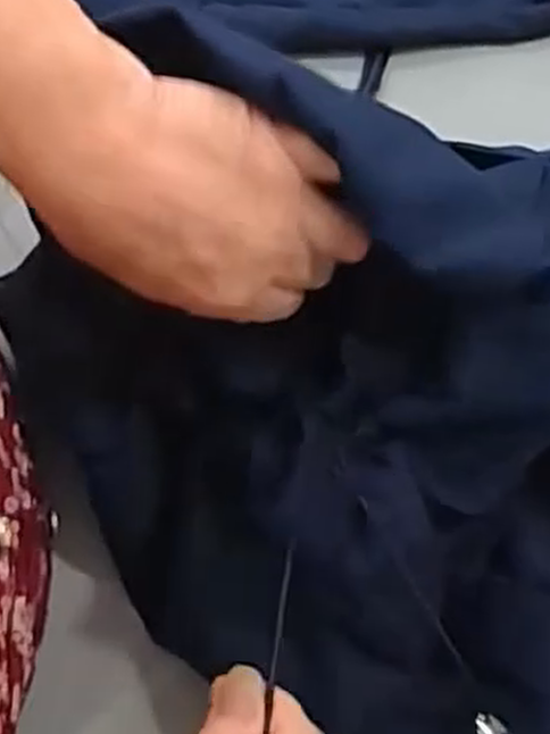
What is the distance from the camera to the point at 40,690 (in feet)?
1.488

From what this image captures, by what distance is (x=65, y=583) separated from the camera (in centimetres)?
45.5

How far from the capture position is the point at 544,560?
1.223ft

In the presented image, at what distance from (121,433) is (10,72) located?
16.2cm

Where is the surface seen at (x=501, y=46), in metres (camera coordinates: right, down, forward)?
(0.127, -0.179, 0.497)

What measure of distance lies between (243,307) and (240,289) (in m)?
0.012

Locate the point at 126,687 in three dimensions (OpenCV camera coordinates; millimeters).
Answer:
(-71, 157, 454)

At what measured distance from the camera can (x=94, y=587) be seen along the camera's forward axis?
0.455 meters

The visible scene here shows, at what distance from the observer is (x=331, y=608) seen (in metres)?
0.351

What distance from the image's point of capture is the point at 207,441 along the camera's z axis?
36.7cm

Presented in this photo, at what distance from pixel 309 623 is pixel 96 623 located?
146 millimetres

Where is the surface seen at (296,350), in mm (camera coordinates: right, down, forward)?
(9, -7, 368)

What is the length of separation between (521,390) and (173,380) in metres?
0.142

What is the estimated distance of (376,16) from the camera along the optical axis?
488 mm

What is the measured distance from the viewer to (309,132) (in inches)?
12.09

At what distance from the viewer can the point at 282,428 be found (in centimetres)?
34.7
